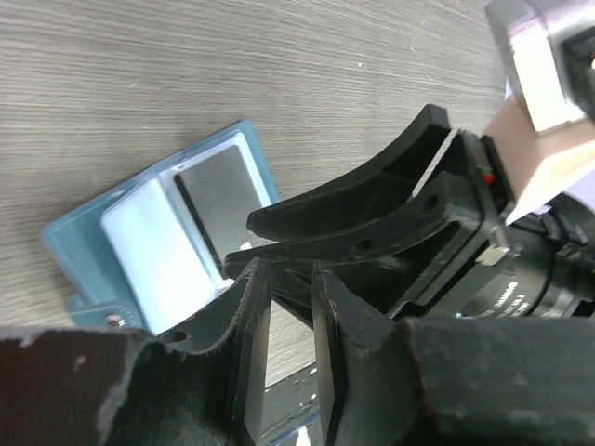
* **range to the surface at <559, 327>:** 3.4 cm
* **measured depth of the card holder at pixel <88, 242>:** 21.2 cm
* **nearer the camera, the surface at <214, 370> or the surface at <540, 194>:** the surface at <214, 370>
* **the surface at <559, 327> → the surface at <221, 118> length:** 25.7 cm
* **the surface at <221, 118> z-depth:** 26.3 cm
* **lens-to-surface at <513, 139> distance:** 13.7 cm
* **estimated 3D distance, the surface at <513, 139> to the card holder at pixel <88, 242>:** 22.2 cm
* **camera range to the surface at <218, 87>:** 25.8 cm
